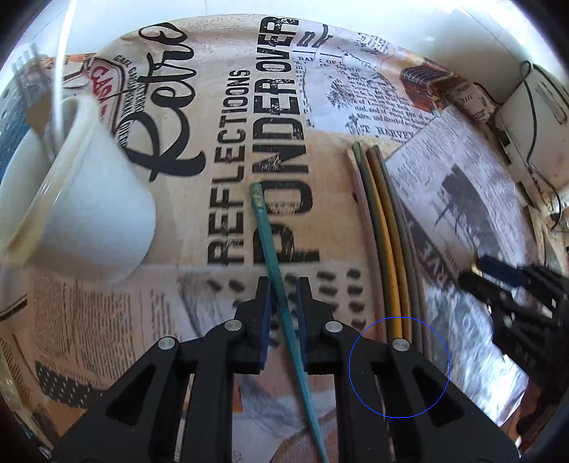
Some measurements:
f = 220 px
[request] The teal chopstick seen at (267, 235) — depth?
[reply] ~5.2in
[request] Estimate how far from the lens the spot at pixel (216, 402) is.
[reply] ~1.6in
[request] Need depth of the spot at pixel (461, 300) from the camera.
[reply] ~5.3in
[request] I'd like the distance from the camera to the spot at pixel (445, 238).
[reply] ~5.9in
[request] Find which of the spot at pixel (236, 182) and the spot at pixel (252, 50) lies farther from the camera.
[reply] The spot at pixel (252, 50)
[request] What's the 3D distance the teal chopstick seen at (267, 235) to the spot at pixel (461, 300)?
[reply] ~6.7in
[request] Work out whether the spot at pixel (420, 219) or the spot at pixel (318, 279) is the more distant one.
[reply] The spot at pixel (420, 219)
